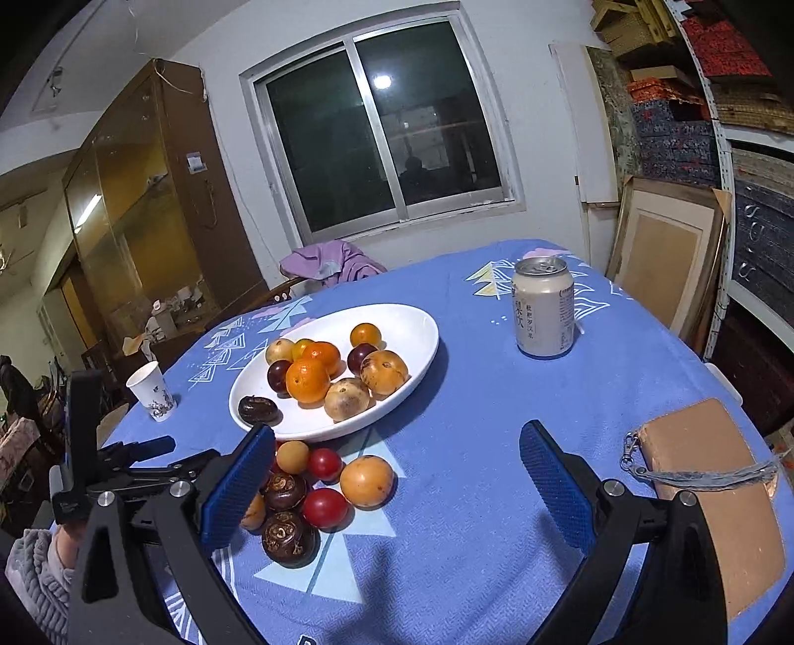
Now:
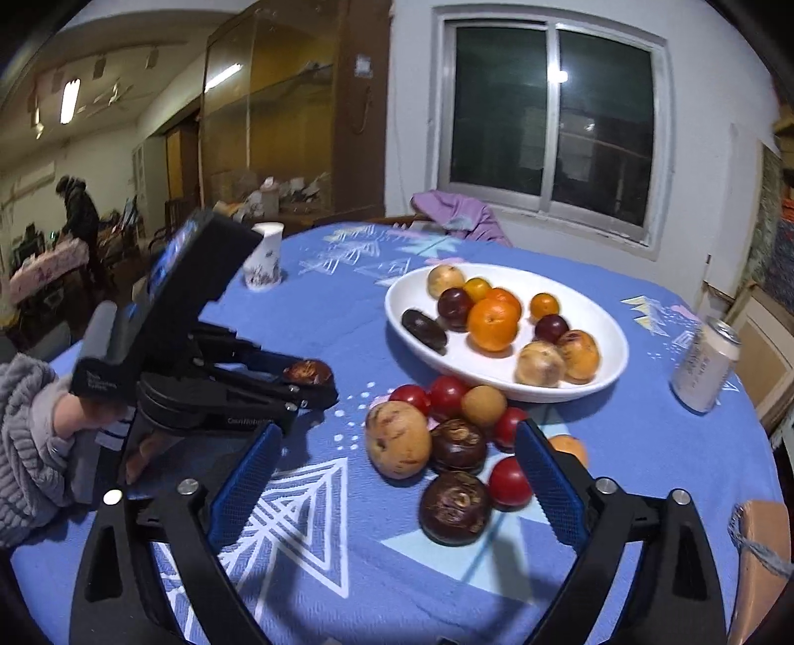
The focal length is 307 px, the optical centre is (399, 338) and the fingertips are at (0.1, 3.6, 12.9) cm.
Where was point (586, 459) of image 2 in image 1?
[377, 472]
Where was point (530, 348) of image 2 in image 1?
[331, 390]
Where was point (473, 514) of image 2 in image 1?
[292, 541]
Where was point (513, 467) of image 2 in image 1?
[317, 497]
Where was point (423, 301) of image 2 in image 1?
[261, 382]
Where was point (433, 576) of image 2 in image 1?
[287, 592]
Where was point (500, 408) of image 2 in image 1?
[302, 455]
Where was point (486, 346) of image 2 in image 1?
[305, 401]
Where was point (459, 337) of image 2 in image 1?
[290, 401]
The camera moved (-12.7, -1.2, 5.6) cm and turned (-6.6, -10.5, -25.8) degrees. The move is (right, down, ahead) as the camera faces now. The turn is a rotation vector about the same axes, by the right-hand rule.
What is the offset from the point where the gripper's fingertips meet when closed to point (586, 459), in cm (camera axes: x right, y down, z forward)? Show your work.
Same point in image 1: (377, 472)
Lens distortion: too large to triangulate
Depth by eye ≈ 15.6 cm
Right of the camera ≈ 11.8 cm
Down from the camera ≈ 7.6 cm
Offset = (right, down, depth) − fingertips = (11.8, 7.6, 15.6) − (0.1, 3.6, 12.9) = (11.7, 4.0, 2.7) cm
Between the fingers? no
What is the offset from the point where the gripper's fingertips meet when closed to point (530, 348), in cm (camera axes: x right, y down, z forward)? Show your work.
Same point in image 1: (331, 390)
Lens distortion: too large to triangulate
Depth by eye ≈ 23.2 cm
Right of the camera ≈ 10.6 cm
Down from the camera ≈ 0.8 cm
Offset = (right, down, depth) − fingertips = (10.6, 0.8, 23.2) − (0.1, 3.6, 12.9) = (10.5, -2.8, 10.3) cm
Between the fingers? no
